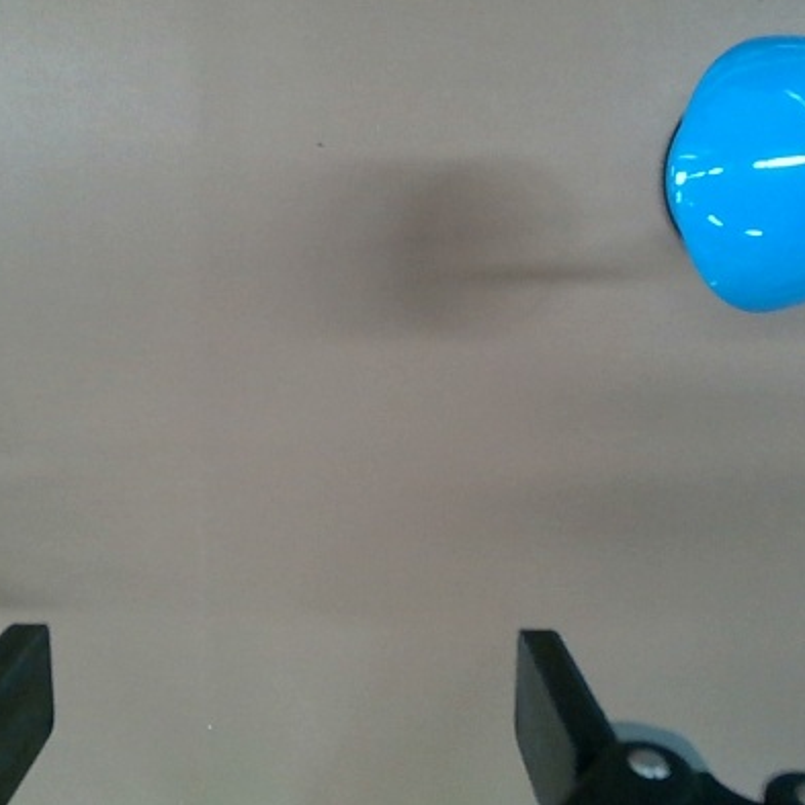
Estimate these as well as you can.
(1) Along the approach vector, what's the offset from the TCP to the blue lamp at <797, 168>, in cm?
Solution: Around 15.4cm.
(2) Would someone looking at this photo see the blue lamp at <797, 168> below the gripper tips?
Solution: No.
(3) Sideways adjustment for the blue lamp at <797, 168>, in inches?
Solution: 7.4in to the right.
